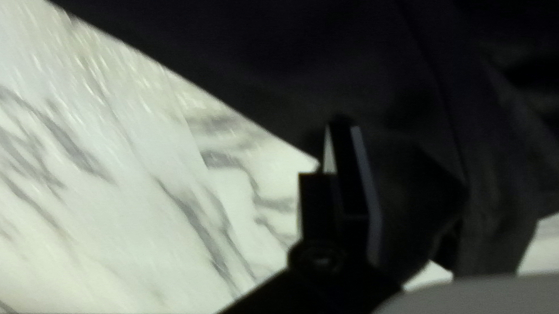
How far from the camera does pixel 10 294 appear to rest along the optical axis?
1.230 feet

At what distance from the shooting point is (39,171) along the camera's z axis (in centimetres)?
29.4

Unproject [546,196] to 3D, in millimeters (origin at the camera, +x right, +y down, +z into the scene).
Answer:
(101, 15, 223)

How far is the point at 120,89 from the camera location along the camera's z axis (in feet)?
0.823

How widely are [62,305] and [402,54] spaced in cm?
29.4

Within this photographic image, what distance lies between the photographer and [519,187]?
17.2 centimetres

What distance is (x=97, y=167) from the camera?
284 millimetres

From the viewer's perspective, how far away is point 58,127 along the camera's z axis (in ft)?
0.893

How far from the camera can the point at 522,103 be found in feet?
0.642

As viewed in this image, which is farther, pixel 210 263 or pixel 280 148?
pixel 210 263

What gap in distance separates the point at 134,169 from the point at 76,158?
30 mm

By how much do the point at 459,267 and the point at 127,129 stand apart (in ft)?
0.504

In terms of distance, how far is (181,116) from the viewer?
253mm

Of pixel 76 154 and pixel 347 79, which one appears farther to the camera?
pixel 76 154

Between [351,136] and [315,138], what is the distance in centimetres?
10.6

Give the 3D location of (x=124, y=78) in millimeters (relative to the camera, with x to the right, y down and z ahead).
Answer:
(-65, -33, 247)

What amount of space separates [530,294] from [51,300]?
35.0cm

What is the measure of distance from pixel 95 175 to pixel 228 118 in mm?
83

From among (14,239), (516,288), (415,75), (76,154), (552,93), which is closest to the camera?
(516,288)

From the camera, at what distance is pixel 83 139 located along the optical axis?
0.274m

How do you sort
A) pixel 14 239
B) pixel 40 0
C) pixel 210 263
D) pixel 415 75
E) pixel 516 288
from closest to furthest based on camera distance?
pixel 516 288 → pixel 415 75 → pixel 40 0 → pixel 210 263 → pixel 14 239

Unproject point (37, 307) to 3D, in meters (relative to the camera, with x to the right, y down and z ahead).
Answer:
(-0.156, 0.097, 0.379)

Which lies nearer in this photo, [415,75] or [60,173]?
[415,75]
